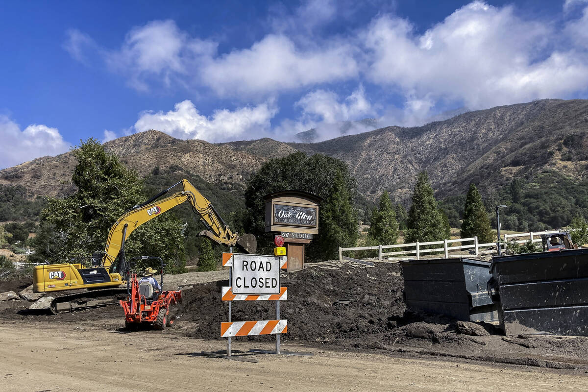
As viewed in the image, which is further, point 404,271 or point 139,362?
point 404,271

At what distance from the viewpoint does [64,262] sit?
1268 inches

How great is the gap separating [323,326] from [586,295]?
21.3 feet

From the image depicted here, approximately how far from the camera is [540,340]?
8922mm

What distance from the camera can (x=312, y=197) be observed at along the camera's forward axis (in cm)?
2623

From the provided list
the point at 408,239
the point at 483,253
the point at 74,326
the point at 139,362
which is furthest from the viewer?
the point at 408,239

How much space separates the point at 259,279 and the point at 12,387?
14.9ft

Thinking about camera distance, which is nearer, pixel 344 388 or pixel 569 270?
pixel 344 388

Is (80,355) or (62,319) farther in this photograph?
(62,319)

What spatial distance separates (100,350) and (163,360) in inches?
100

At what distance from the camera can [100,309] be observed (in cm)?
2130

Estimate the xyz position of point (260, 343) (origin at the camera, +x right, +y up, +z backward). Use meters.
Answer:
(-0.83, -3.62, -11.76)

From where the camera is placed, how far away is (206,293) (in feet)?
66.3

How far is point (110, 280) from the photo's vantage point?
20016 millimetres

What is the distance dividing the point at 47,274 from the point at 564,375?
17.7 metres

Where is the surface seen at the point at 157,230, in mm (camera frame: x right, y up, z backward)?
(-9666, -2447, -33875)

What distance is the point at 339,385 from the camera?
259 inches

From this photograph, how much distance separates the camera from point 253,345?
11.3 m

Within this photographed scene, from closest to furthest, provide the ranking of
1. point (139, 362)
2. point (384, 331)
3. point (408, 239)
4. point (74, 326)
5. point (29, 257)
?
point (139, 362)
point (384, 331)
point (74, 326)
point (408, 239)
point (29, 257)

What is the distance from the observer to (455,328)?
9.89 meters

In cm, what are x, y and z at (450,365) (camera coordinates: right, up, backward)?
(266, -288, -815)

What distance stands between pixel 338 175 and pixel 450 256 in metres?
17.4

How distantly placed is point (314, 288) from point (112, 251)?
8.93 metres
